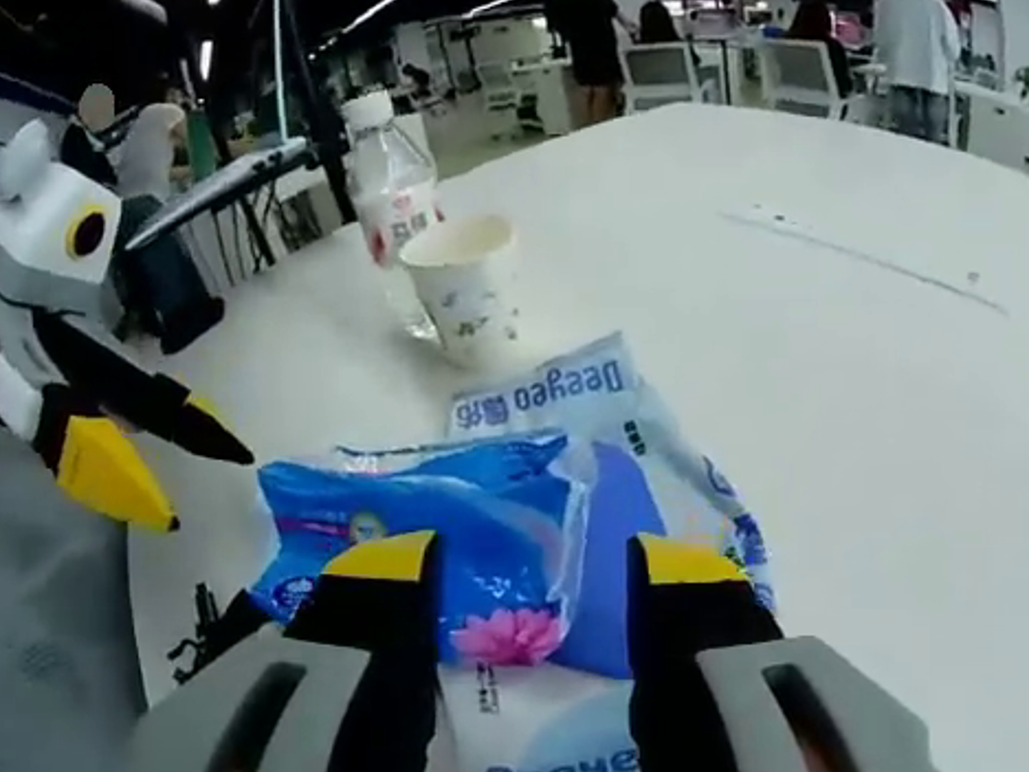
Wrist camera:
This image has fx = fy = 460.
> Should the photographer's focus distance for the blue packet at (x=504, y=498) be set farther or nearer compared with that for the paper cup?
nearer
> Suppose the lens is sharp at the distance of the blue packet at (x=504, y=498). Is the paper cup blurry from being in front of the focus or behind the focus?
behind the focus
